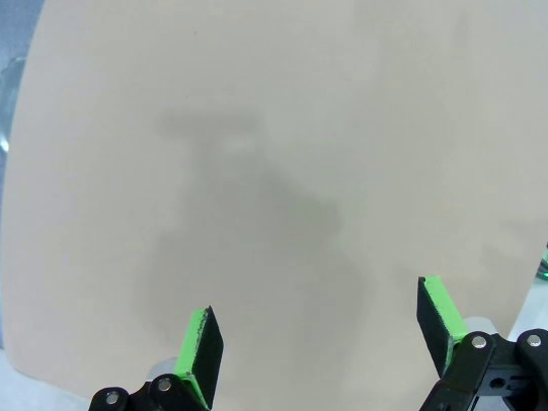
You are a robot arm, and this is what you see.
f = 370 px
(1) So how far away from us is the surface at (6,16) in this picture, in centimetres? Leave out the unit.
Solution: 101.7
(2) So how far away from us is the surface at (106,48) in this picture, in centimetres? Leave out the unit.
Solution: 28.4
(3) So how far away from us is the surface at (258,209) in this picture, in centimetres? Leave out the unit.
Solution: 32.6
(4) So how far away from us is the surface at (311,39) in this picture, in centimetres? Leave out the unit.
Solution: 29.9
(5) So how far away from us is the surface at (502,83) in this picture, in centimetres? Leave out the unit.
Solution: 32.0
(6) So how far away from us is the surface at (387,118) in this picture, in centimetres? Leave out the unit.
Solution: 31.8
